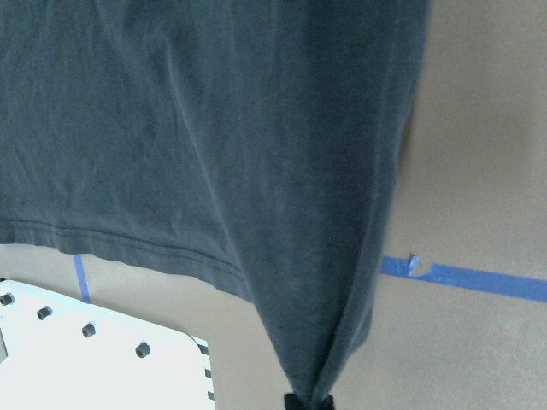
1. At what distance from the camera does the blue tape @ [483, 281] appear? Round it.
Around 18 cm.
